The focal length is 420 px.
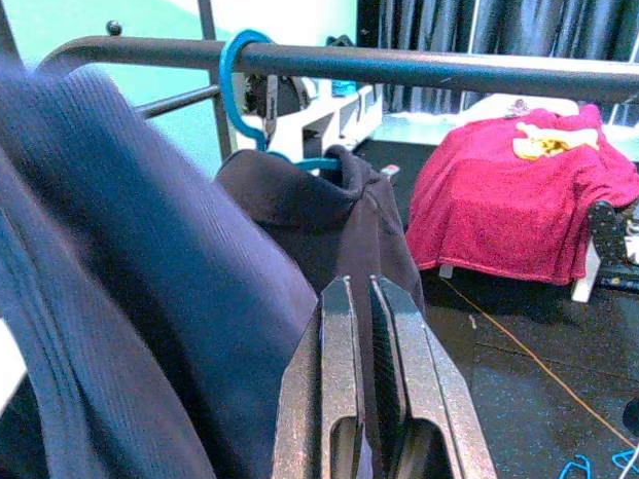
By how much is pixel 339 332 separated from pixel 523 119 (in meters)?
1.346

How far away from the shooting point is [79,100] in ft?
0.288

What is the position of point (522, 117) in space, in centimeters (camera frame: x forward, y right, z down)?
(123.6, 61.5, -37.1)

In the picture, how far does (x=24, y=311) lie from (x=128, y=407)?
32mm

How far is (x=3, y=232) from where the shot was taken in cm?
7.9

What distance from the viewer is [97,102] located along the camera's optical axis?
0.089 metres

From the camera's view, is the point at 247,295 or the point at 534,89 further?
the point at 534,89

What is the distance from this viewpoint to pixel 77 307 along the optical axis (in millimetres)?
88

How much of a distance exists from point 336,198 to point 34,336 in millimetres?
164

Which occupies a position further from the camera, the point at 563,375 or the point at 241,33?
the point at 563,375

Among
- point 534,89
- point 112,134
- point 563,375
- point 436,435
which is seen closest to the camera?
point 436,435

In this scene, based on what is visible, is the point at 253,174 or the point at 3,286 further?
the point at 253,174

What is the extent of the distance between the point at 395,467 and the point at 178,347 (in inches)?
2.78

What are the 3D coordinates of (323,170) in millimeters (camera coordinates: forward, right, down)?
(250, 2, -43)

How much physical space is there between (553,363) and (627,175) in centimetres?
48.6

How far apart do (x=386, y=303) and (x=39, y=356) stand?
0.246ft

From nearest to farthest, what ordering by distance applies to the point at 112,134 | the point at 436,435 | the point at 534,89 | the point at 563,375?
the point at 436,435
the point at 112,134
the point at 534,89
the point at 563,375

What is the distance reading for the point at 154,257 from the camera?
0.103 m

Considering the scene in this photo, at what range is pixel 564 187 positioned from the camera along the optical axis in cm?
96.5

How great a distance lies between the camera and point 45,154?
0.088 meters

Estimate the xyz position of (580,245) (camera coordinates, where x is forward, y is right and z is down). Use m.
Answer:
(0.952, 0.609, 0.013)

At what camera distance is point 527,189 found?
0.987 metres

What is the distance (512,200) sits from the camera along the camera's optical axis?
0.982 m
